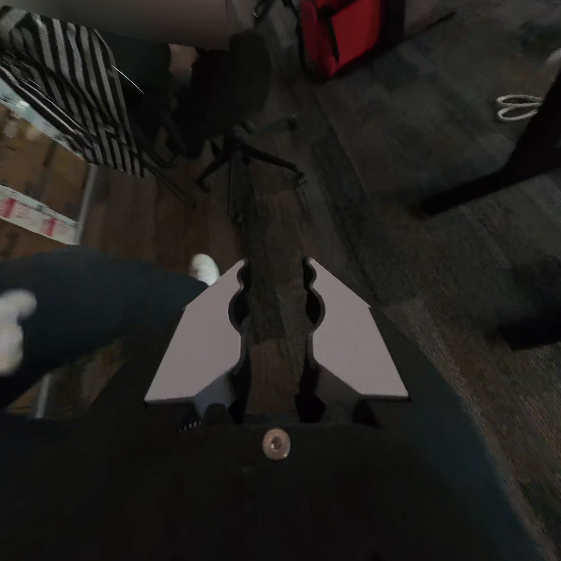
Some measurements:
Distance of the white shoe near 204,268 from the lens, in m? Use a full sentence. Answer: In this image, the depth of the white shoe near 204,268 is roughly 1.020 m.
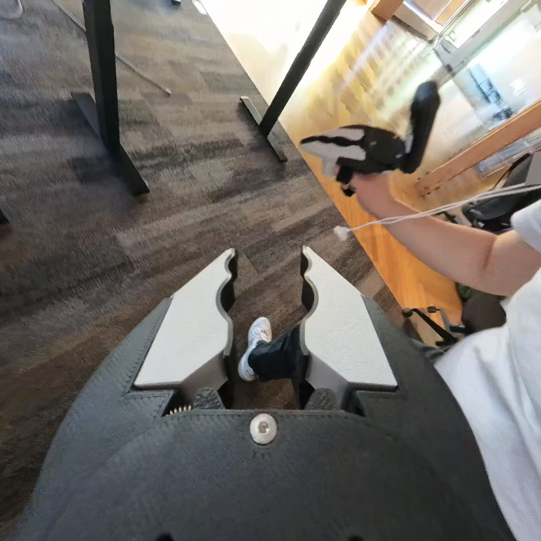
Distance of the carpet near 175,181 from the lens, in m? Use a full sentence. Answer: In this image, the depth of the carpet near 175,181 is roughly 1.194 m.
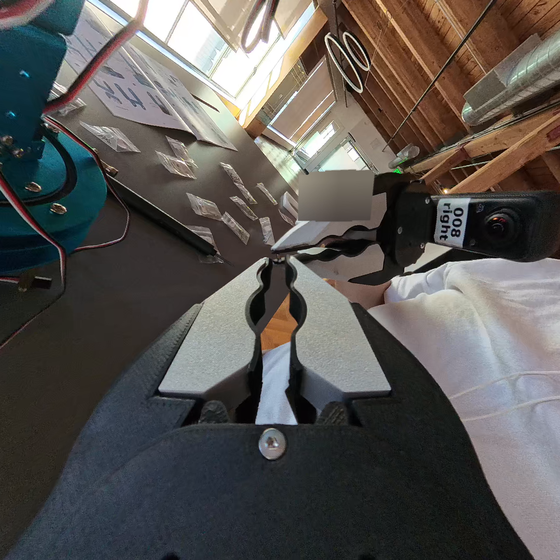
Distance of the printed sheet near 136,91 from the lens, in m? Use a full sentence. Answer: In this image, the depth of the printed sheet near 136,91 is roughly 0.420 m.
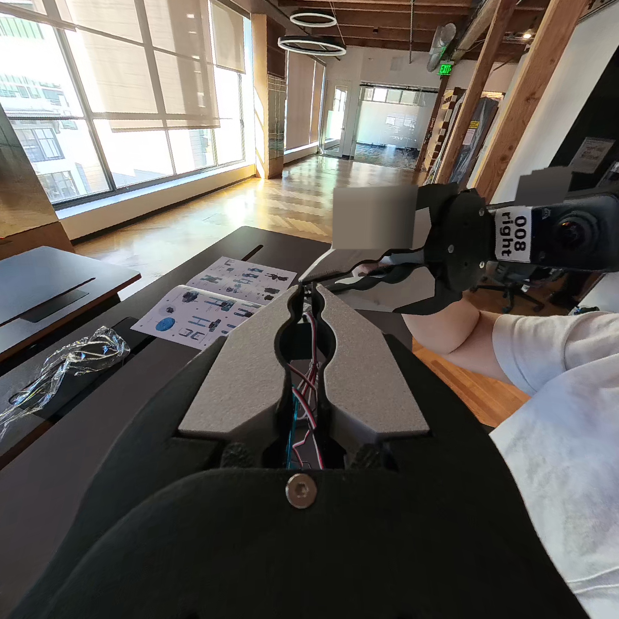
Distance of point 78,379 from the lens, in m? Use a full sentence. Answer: In this image, the depth of point 78,379 is roughly 0.495 m.
